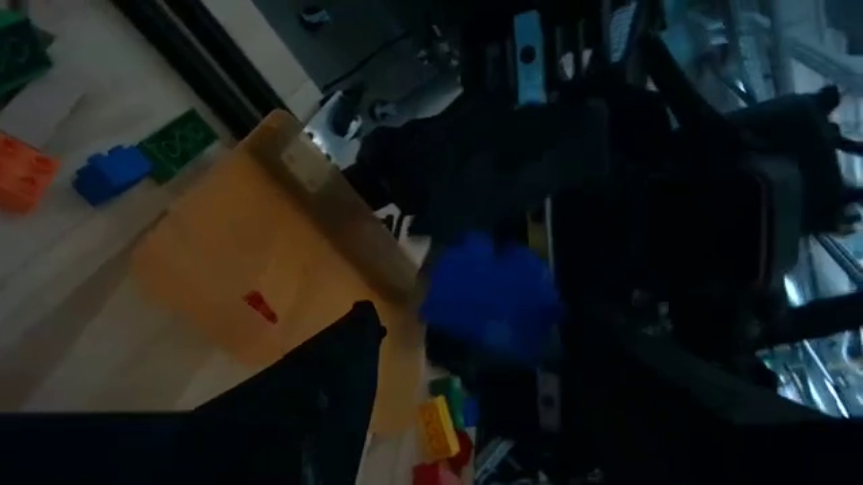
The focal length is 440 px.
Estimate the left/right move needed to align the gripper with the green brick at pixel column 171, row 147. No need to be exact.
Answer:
For the green brick at pixel column 171, row 147: 21 cm to the left.
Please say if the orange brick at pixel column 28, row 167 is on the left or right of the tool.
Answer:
The answer is left.
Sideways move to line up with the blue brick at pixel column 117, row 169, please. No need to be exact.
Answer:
Maybe 22 cm to the left.
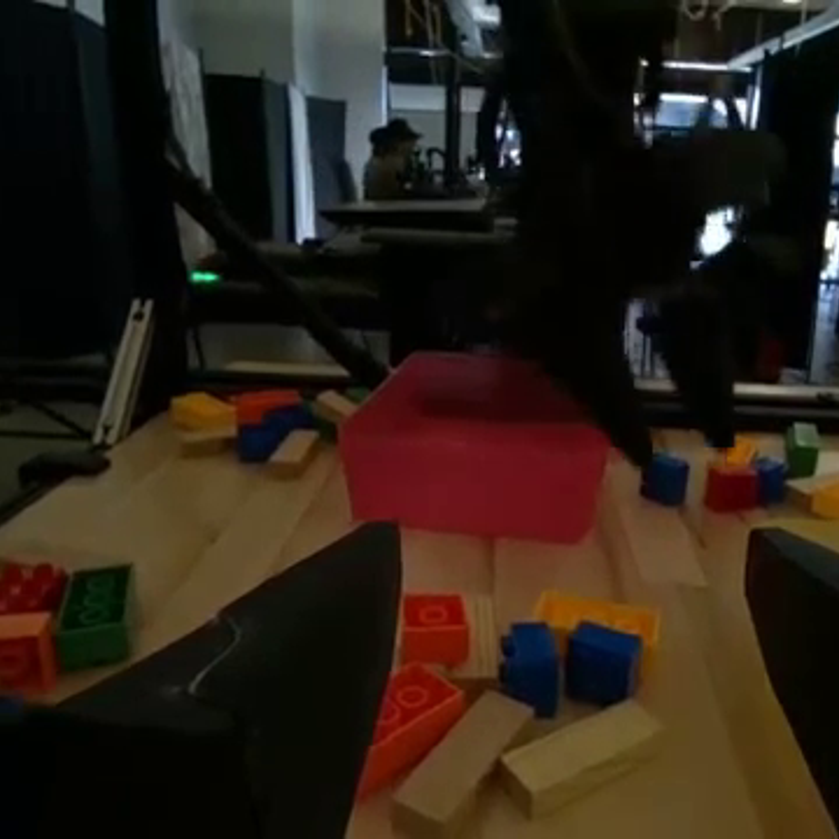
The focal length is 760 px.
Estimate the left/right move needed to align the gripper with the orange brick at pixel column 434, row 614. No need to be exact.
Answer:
For the orange brick at pixel column 434, row 614: 5 cm to the left.
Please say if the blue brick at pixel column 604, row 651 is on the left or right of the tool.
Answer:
The answer is right.
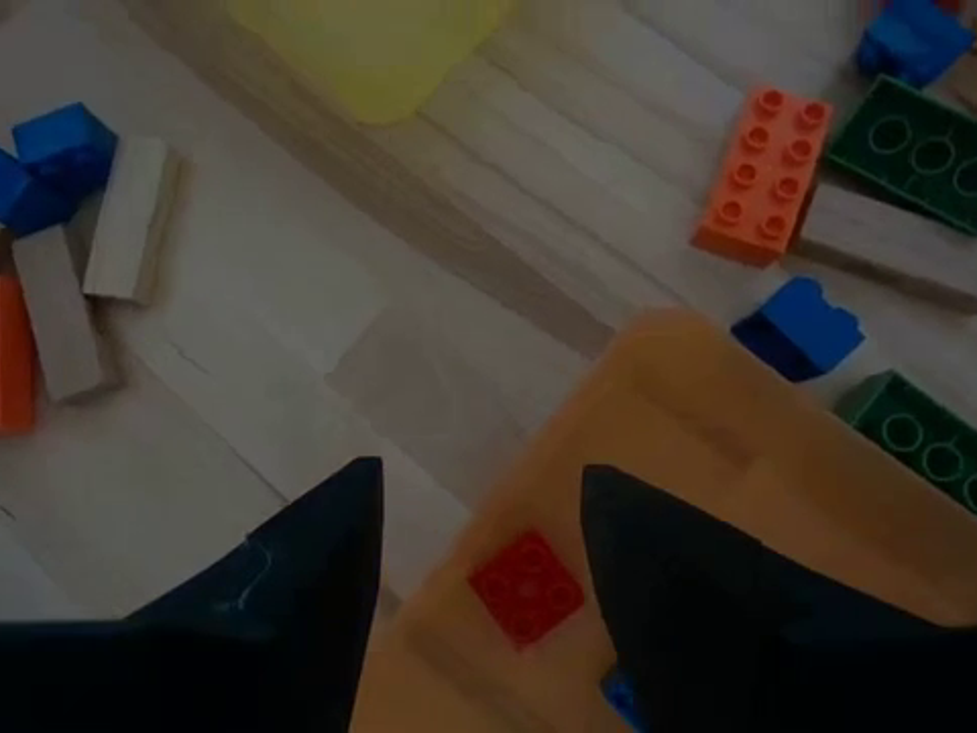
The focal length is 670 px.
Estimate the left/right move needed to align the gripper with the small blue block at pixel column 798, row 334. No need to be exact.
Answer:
For the small blue block at pixel column 798, row 334: 12 cm to the right.
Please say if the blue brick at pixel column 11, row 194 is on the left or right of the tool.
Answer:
The answer is left.
